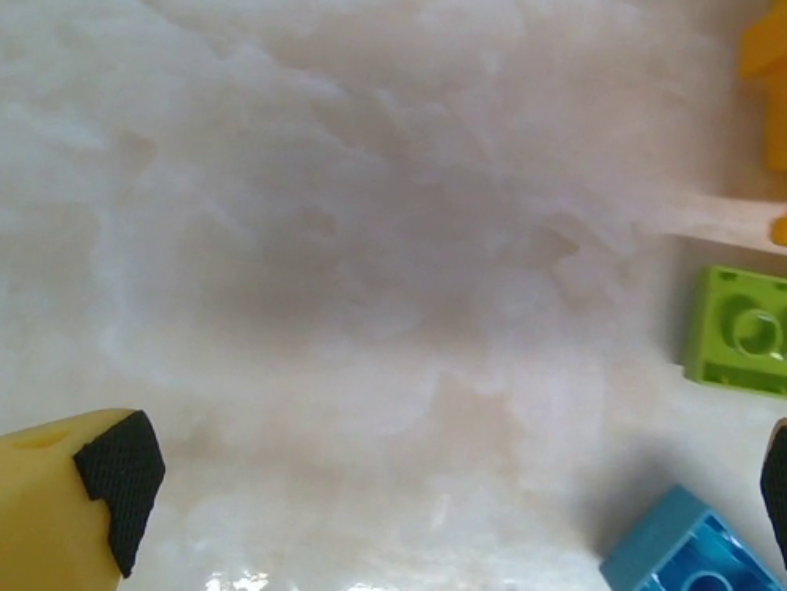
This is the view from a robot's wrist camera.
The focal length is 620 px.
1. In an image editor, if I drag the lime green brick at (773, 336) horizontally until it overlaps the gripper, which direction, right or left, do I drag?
left
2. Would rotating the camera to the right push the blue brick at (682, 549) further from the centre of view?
no
